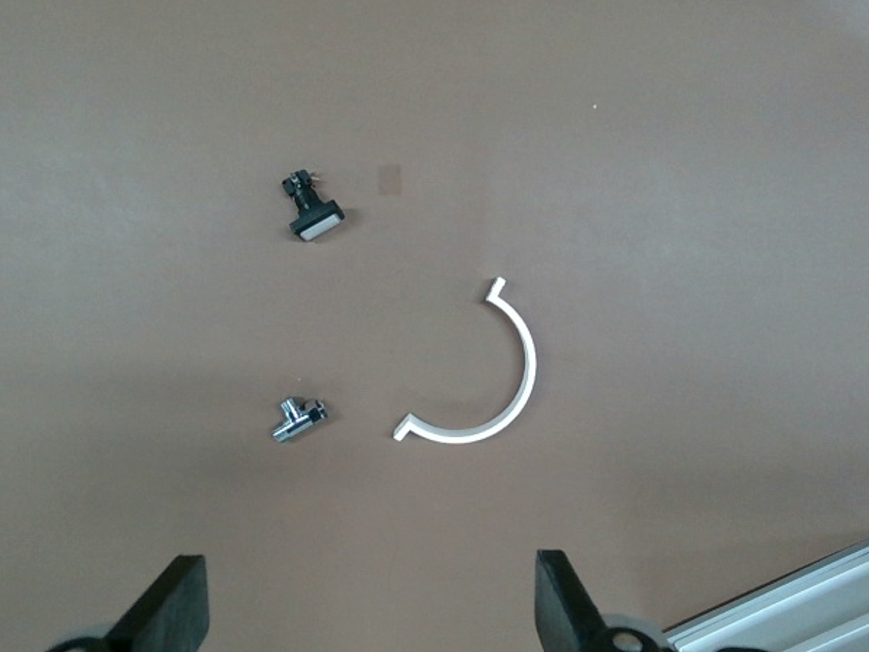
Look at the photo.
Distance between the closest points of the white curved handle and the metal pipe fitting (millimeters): 70 mm
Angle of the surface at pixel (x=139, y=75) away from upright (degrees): 90 deg
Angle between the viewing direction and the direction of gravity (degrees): 3 deg
